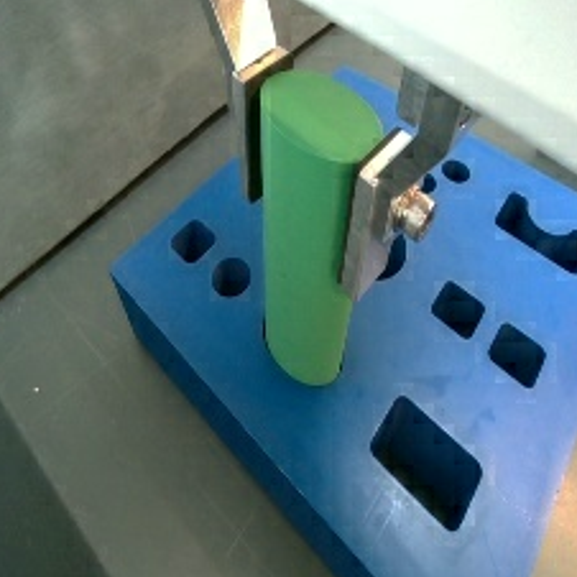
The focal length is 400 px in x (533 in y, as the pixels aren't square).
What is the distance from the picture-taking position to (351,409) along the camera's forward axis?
18.8 centimetres

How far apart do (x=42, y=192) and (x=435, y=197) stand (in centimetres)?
28.9

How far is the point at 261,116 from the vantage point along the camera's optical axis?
0.131 m

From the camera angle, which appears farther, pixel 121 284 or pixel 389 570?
pixel 121 284

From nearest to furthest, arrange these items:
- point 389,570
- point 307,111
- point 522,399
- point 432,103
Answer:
point 432,103 → point 307,111 → point 389,570 → point 522,399

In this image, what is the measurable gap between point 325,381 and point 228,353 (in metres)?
0.051

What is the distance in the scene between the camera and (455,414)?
186 millimetres

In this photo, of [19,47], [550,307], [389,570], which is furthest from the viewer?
[19,47]

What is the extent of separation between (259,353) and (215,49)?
28.3 cm

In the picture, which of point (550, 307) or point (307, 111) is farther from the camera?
point (550, 307)

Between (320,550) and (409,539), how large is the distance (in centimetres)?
5.0

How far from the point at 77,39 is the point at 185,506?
288mm

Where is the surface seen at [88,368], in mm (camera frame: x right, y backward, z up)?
(-132, -260, -40)

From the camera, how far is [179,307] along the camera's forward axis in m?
0.219

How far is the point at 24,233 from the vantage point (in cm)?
29.8

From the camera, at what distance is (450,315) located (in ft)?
0.774

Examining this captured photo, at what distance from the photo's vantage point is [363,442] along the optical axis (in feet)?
0.592

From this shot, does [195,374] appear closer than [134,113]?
Yes

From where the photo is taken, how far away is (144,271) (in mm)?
232

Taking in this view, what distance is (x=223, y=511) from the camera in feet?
0.701

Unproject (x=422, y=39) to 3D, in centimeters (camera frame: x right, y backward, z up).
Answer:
(2.5, -7.7, 3.5)

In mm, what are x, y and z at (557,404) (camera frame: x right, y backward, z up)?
(128, -189, -41)

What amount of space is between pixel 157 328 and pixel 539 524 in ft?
0.626
